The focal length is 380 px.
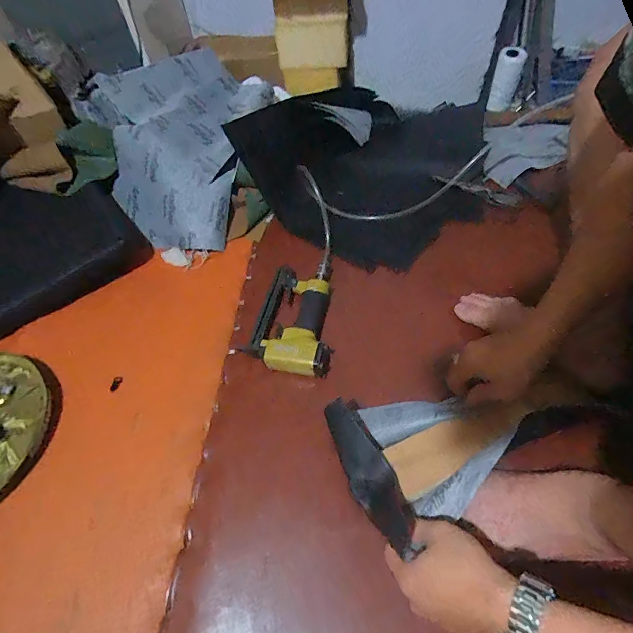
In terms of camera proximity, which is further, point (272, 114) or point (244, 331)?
point (272, 114)

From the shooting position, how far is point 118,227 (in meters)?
0.766

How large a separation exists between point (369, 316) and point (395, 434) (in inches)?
9.04

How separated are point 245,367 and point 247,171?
1.356 feet

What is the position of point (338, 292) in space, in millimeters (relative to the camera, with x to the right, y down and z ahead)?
(39, -43, 679)

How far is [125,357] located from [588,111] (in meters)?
0.763

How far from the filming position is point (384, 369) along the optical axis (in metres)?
0.597

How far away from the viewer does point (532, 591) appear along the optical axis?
1.007 ft

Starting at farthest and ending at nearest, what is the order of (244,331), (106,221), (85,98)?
(85,98) → (106,221) → (244,331)

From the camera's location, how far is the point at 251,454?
0.526 metres

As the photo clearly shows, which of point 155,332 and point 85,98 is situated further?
point 85,98

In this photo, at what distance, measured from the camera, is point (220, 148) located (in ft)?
2.493

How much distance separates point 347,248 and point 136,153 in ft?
1.508

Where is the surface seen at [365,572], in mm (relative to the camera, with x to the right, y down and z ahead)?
(56, 291, 437)

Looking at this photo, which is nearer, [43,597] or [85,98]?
[43,597]

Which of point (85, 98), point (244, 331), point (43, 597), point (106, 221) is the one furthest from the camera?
point (85, 98)

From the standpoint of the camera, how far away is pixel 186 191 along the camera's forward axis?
74.6cm

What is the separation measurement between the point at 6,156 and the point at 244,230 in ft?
1.495

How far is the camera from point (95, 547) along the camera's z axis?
461mm

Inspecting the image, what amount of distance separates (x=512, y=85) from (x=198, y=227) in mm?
824

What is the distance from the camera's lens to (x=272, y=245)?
76.9cm

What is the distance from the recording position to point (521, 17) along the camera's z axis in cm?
81.5

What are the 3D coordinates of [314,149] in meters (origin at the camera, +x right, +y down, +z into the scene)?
(-0.005, -0.375, 0.843)
